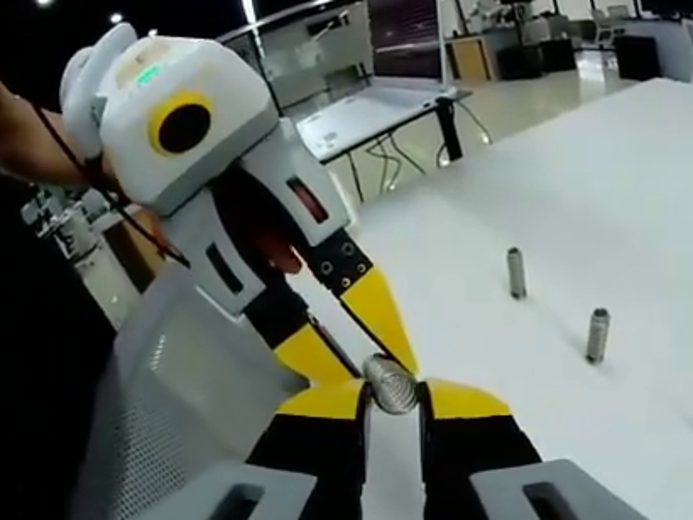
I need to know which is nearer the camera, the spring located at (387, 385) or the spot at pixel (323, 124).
Going with the spring located at (387, 385).
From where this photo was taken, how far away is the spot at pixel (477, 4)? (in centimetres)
I'd say 411.5 cm.
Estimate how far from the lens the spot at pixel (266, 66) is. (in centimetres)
That's 542.2 cm.
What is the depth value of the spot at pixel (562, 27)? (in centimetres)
Close to 359.4 cm.
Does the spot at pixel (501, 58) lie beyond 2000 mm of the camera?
yep
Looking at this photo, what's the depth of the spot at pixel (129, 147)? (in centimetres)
11.2 cm.
